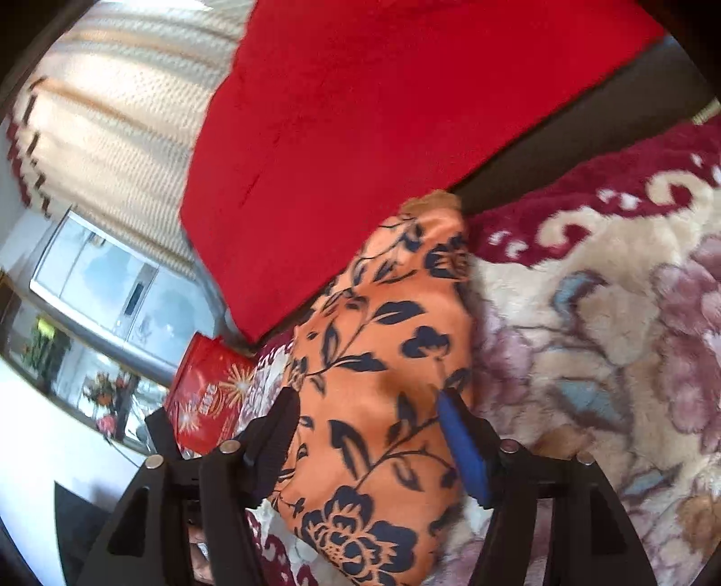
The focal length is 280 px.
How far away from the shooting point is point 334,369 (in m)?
0.194

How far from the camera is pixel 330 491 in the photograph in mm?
151

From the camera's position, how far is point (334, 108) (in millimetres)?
316

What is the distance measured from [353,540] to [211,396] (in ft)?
2.212

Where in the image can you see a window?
(100, 280)

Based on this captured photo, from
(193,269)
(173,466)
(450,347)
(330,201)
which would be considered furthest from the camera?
(193,269)

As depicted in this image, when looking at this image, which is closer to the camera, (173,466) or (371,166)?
(173,466)

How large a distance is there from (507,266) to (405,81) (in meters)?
0.260

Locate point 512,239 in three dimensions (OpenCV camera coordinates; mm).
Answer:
(126, -66, 207)

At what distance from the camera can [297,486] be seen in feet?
0.605

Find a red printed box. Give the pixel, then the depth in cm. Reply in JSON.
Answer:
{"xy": [208, 396], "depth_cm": 64.0}

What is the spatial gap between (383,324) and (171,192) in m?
1.178

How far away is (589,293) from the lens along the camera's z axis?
0.131m

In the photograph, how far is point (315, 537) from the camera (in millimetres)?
134

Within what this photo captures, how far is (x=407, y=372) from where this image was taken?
162mm

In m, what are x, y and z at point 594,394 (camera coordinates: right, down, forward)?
(0.123, 0.042, 0.107)

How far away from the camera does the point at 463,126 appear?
0.798ft

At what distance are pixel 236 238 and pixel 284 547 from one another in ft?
2.122

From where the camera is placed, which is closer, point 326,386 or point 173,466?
point 173,466

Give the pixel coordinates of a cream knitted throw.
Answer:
(121,135)
